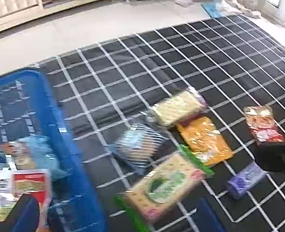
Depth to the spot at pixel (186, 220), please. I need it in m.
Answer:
Approx. 0.318 m.
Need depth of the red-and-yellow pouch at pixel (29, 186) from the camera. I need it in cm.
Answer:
Approx. 28.9 cm.
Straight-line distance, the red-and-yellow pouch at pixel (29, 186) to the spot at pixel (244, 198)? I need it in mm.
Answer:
Approx. 299 mm.
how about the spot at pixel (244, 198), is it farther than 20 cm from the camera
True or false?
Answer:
True.
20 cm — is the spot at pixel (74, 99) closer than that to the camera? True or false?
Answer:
False.
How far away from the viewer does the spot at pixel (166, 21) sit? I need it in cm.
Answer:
Approx. 155.8 cm.
